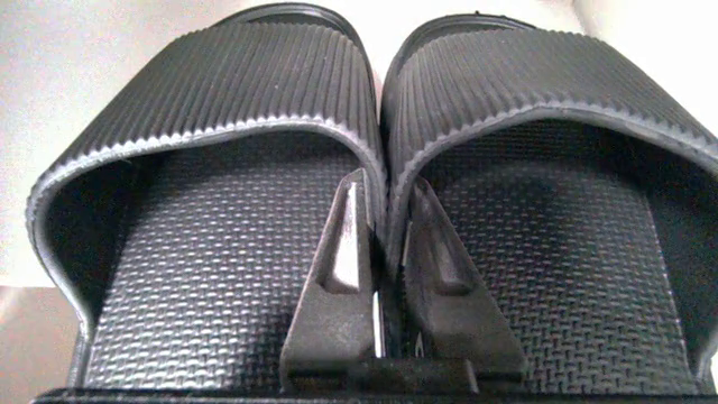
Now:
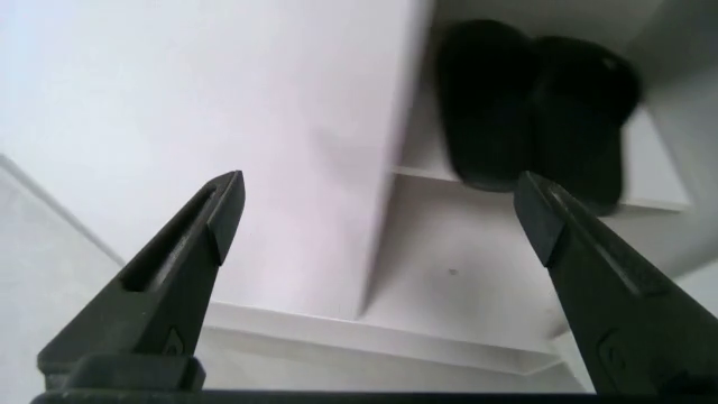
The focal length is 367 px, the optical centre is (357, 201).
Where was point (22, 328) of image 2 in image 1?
out of view
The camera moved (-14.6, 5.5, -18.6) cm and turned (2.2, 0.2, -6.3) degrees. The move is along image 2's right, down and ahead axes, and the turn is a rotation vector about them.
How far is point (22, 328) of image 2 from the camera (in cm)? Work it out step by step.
In image 1: out of view, so can't triangulate
Depth by eye: about 57.5 cm
